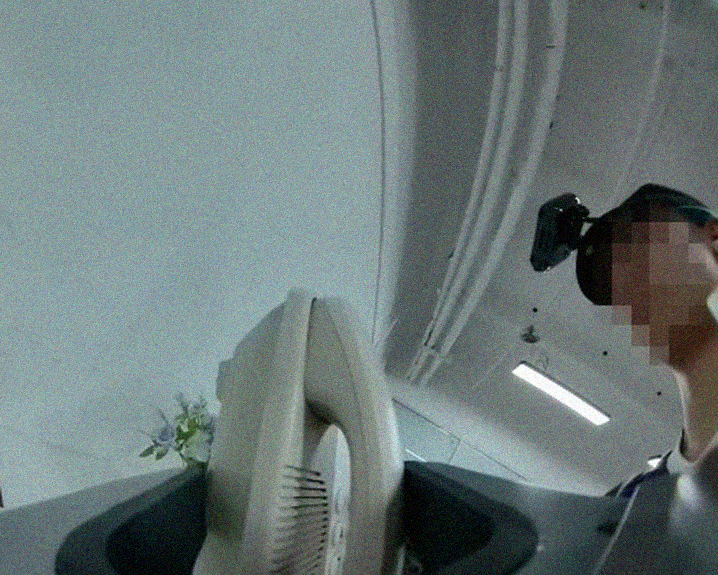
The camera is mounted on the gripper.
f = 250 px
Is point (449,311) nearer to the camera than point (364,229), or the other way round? point (364,229)
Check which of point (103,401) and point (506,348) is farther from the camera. point (506,348)
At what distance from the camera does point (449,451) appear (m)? 2.64
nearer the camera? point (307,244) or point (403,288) point (307,244)
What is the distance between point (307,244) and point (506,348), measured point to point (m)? 2.77
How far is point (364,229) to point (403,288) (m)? 1.21
